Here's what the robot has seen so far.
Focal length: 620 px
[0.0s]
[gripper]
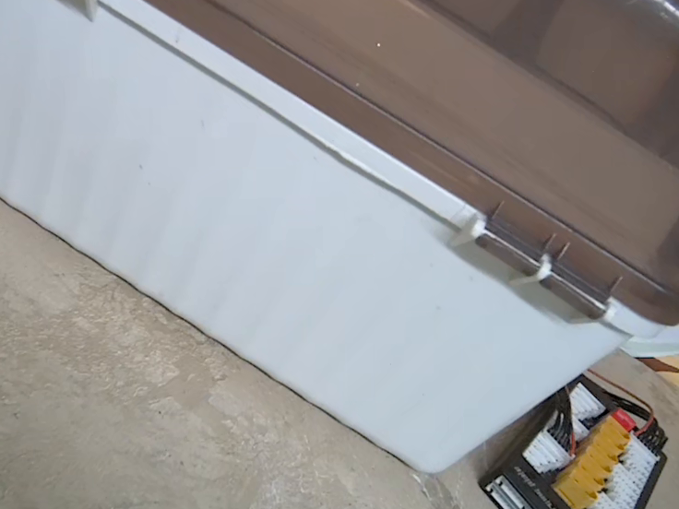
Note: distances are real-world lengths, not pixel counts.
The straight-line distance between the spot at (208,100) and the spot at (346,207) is 6.6 cm.
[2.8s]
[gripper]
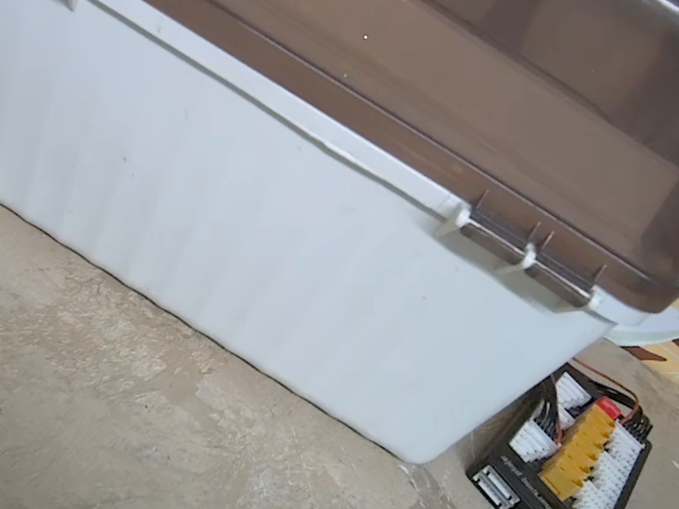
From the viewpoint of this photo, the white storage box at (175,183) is 25.7 cm away.
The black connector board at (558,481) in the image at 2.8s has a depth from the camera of 36.3 cm.
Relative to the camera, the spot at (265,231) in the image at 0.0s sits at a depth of 26.4 cm.
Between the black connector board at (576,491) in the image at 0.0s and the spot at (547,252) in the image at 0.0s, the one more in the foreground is the spot at (547,252) in the image at 0.0s.
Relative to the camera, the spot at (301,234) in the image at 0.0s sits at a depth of 26.2 cm.
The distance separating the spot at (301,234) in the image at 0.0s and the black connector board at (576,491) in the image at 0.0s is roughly 21.1 cm.
